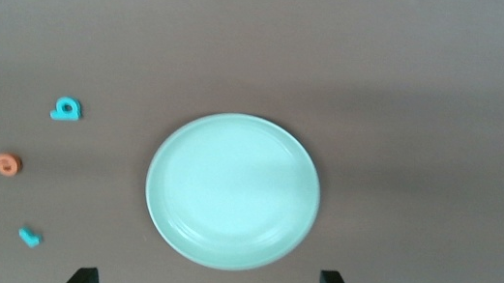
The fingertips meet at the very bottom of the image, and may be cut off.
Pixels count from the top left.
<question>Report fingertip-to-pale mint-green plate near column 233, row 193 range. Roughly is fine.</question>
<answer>29 centimetres</answer>
